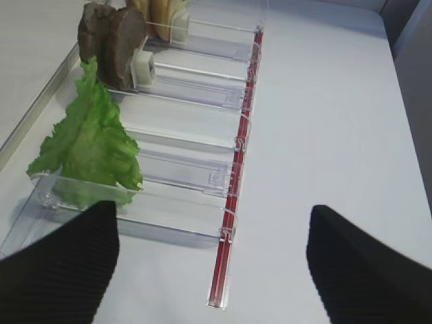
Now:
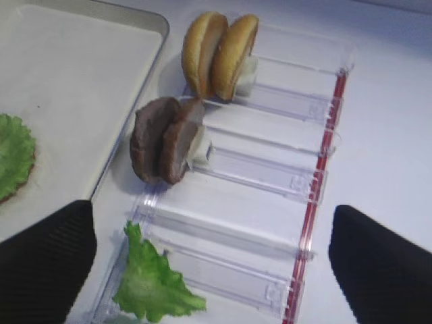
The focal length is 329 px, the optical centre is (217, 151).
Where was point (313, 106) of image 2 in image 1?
[239, 50]
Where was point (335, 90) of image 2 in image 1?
[255, 39]
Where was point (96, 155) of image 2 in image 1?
[38, 82]
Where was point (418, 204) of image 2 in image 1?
[330, 110]
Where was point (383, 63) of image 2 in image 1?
[290, 27]
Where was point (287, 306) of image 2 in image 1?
[229, 185]
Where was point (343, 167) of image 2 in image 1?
[268, 89]
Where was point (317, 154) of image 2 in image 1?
[245, 81]
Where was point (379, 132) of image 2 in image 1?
[293, 67]
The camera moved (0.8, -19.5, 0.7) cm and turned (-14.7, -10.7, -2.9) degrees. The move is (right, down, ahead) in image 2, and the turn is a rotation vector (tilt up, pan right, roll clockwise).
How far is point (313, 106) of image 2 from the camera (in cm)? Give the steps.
Match in image 1: (239, 50)
Lens distortion: small
With the camera's turn undone = (239, 50) rotated by (14.7, 10.7, 2.9) degrees = (318, -55)
Shift in y = -55 - 106 = -161 px
Pixels from centre = -55 - 151 = -206 px
Depth = (focal length × move down - pixels from centre × move ahead) / shift = (329 × (-19.5) - (-206) × 0.7) / (-161) = (-6415.5 - (-144.2)) / (-161) = -6271.3 / (-161) = 39.0 cm
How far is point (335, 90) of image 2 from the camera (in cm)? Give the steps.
Match in image 1: (255, 39)
Lens distortion: small
With the camera's turn undone = (255, 39) rotated by (14.7, 10.7, 2.9) degrees = (339, -71)
Shift in y = -71 - 90 = -161 px
Pixels from centre = -71 - 151 = -222 px
Depth = (focal length × move down - pixels from centre × move ahead) / shift = (329 × (-19.5) - (-222) × 0.7) / (-161) = (-6415.5 - (-155.4)) / (-161) = -6260.1 / (-161) = 38.9 cm
